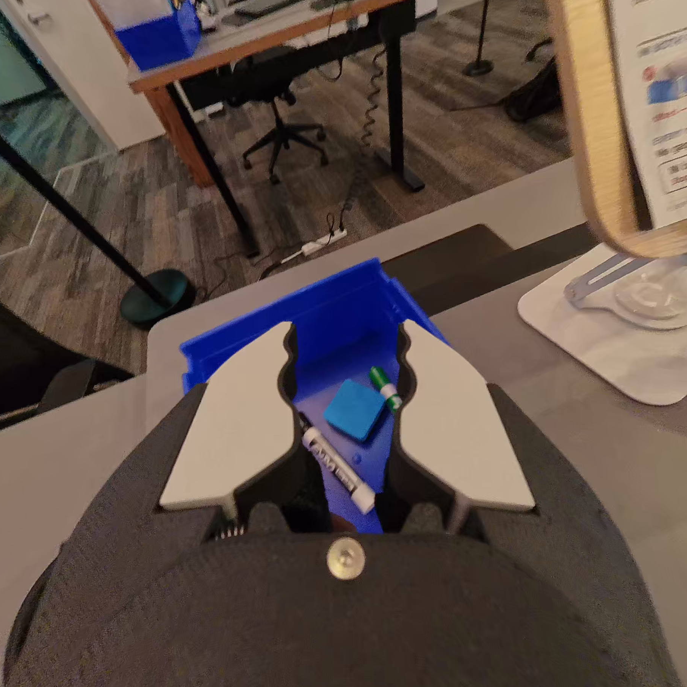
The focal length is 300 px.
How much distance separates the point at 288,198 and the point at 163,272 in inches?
35.85

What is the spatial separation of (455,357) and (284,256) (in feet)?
5.64

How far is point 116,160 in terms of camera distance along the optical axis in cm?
294.7

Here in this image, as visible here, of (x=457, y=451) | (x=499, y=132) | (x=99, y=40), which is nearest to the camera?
(x=457, y=451)

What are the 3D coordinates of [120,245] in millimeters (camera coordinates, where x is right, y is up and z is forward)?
(-1501, 657, 2083)

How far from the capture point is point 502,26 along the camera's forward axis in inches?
121.36

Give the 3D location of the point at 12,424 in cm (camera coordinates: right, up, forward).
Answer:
(-79.7, -19.5, 73.7)

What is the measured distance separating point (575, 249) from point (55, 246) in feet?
10.05

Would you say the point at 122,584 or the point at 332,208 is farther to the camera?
the point at 332,208

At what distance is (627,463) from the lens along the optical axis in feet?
0.84

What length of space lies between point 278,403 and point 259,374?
15mm

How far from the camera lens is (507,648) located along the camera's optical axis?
0.04m

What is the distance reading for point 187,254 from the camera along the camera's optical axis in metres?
1.88

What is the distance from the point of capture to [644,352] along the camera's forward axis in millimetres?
302

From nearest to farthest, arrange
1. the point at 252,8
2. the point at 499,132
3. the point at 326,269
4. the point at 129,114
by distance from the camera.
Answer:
the point at 326,269, the point at 252,8, the point at 499,132, the point at 129,114

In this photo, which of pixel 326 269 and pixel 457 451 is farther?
pixel 326 269

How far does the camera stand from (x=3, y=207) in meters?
2.80

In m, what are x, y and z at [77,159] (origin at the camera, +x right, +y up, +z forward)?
(-2.695, 1.861, 3.151)

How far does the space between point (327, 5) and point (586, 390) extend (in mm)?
1516

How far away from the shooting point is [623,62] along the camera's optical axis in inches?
6.32

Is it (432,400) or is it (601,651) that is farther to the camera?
(432,400)

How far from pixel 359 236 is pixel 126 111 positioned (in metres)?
2.88

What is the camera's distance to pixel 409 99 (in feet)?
8.31
